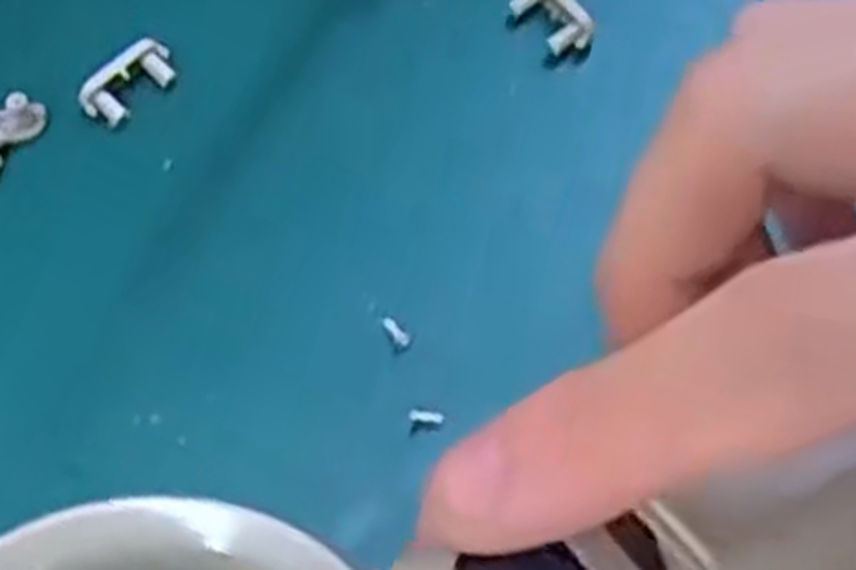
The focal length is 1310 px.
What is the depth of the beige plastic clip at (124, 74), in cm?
25.6
